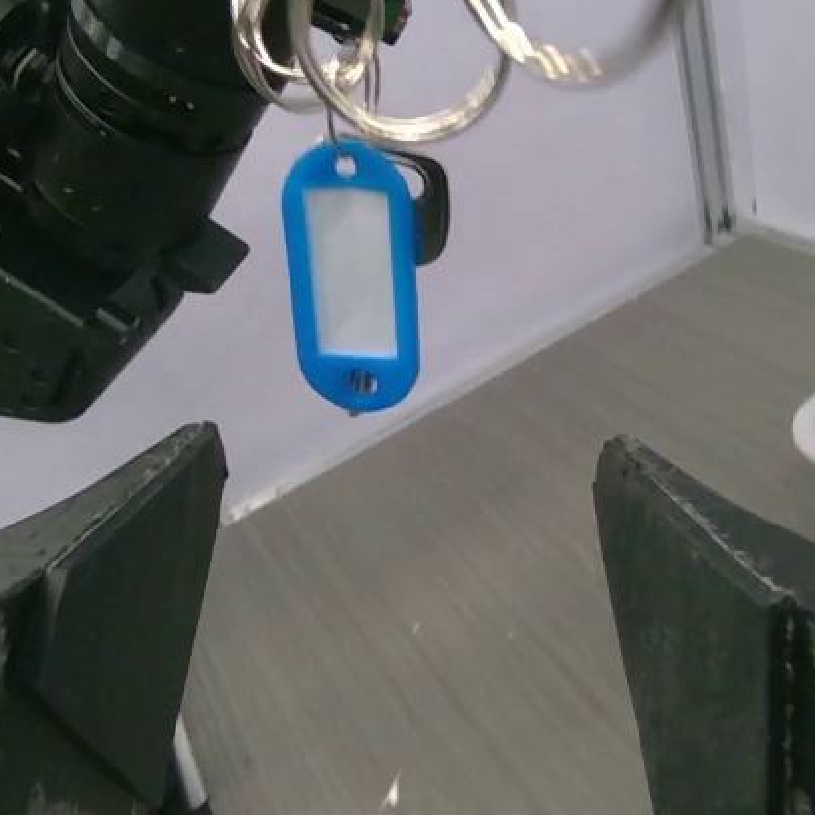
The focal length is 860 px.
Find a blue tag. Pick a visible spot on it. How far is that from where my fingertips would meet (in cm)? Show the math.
Where the fingertips would meet: pixel (404, 453), depth: about 14.9 cm
Blue tag: pixel (348, 201), depth: about 13.3 cm
Ahead = object depth - fingertip depth = 13.3 - 14.9 = -1.6 cm
Right of the fingertips: about -0.8 cm
Down from the fingertips: about -4.1 cm
Distance = sqrt(ahead^2 + right^2 + down^2) = sqrt((-1.6)^2 + (-0.8)^2 + (-4.1)^2) = 4.5 cm
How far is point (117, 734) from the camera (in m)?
0.10
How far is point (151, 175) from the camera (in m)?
0.24
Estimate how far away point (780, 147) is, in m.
0.87
